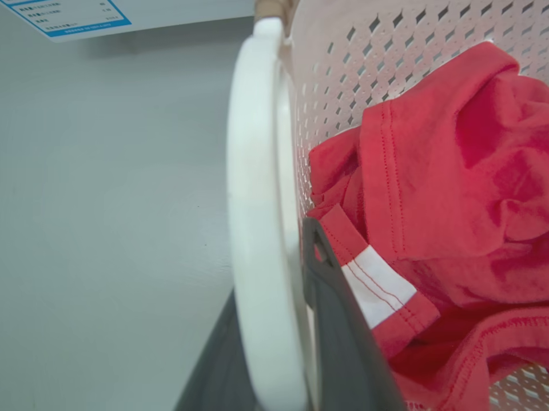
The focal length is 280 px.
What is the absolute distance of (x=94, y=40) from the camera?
27.5 cm

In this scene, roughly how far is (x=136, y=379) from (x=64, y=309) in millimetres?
91

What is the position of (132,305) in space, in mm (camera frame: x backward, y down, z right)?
(-250, 89, -126)

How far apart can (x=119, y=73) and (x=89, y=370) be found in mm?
274

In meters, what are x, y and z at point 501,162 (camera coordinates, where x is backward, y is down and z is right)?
(-0.130, -0.021, 0.111)

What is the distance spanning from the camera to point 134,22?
229mm

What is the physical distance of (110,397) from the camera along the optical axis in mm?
243

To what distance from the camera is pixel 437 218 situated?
116mm

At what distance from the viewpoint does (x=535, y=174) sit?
0.404 ft

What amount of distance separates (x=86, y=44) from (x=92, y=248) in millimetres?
193

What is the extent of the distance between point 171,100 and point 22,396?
0.31 m

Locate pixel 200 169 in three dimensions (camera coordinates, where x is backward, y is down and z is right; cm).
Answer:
(-25.9, -3.2, -6.6)

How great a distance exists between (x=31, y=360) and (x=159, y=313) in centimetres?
13.0

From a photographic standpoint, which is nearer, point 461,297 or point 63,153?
point 461,297

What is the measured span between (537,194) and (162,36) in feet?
1.03

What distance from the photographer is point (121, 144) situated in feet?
0.87

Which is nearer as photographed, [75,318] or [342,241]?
[342,241]

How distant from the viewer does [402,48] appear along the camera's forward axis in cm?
16.7

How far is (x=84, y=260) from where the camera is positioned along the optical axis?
0.26 meters

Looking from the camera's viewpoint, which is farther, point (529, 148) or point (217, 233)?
point (217, 233)

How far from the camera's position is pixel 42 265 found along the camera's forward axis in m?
0.26
